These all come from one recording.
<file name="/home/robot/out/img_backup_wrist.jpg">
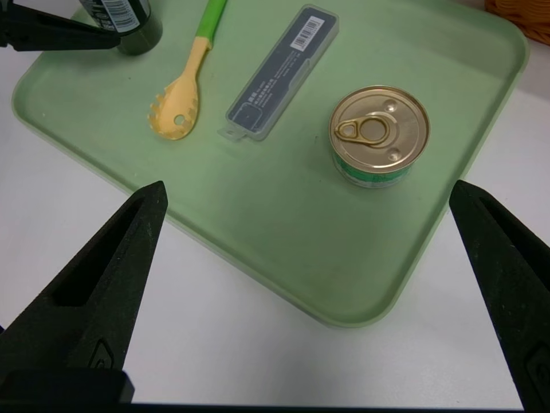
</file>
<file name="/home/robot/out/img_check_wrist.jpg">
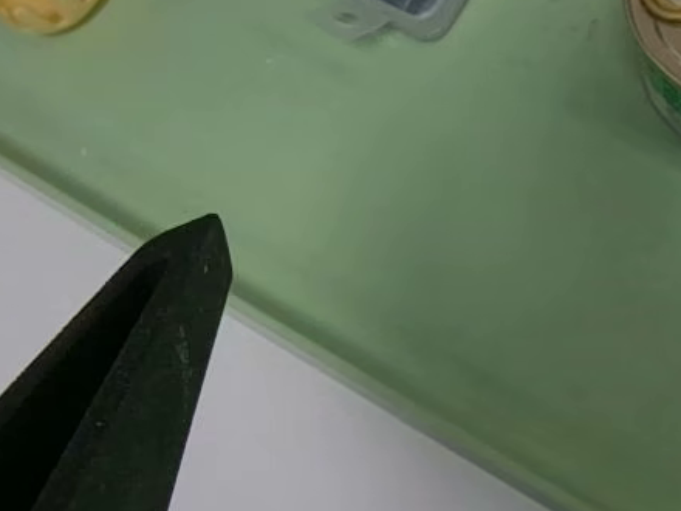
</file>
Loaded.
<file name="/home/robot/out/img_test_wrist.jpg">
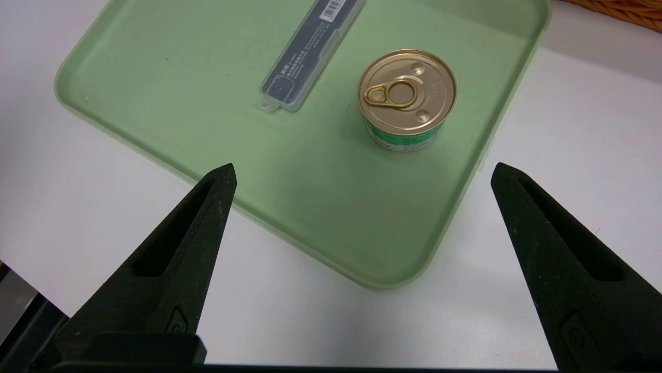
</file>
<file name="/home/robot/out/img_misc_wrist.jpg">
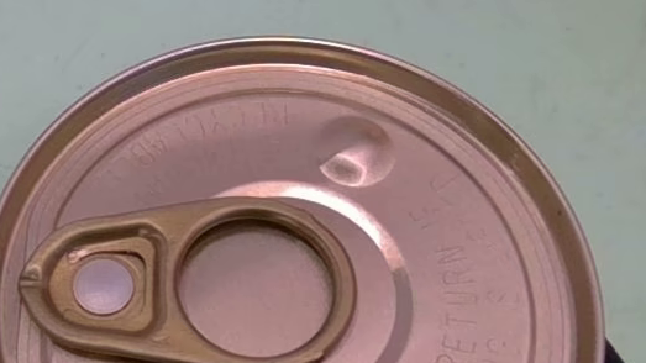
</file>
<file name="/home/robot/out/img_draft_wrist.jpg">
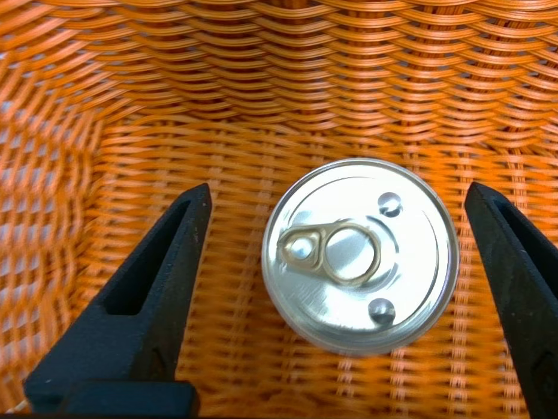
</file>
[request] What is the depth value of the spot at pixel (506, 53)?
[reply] Roughly 0.130 meters from the viewpoint.
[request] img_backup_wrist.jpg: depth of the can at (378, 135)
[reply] Its depth is about 0.251 meters.
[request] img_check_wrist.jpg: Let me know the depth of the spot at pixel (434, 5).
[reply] Estimated at 0.272 meters.
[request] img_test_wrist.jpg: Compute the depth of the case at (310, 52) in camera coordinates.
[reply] It's roughly 0.274 meters from the lens.
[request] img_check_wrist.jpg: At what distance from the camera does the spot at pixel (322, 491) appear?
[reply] Looks like 0.259 meters.
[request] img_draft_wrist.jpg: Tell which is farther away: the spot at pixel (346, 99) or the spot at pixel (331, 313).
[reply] The spot at pixel (346, 99), by depth.
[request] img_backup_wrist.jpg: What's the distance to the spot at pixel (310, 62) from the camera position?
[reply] Around 0.301 meters.
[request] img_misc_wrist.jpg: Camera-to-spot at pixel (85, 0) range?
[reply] Roughly 0.152 meters from the viewpoint.
